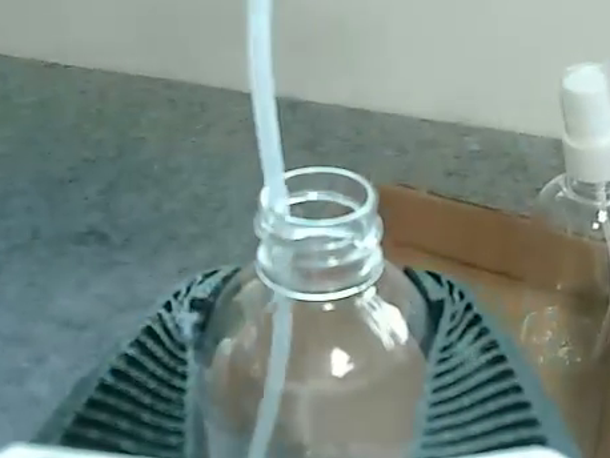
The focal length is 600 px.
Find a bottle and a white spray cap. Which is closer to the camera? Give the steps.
Bottle: pixel (349, 386), depth ~ 9.9 cm
White spray cap: pixel (596, 133), depth ~ 21.4 cm
Depths: 9.9 < 21.4
Closer to the camera: bottle
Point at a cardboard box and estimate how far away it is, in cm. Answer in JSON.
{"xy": [512, 262], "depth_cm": 32.0}
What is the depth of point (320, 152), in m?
0.437
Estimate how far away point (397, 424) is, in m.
0.100
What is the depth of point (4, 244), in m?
0.372
